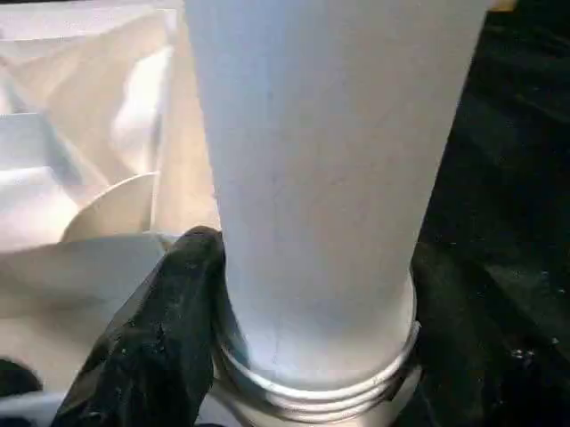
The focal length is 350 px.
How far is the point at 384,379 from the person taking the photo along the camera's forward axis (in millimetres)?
78

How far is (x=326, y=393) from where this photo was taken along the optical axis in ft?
0.26

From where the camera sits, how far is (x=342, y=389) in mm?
78

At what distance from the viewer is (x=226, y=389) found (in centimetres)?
8.5

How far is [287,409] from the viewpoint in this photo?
7.9 centimetres

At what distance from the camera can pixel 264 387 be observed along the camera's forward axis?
0.261 ft

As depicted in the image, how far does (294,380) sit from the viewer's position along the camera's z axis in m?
0.08

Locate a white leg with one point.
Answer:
[311,177]
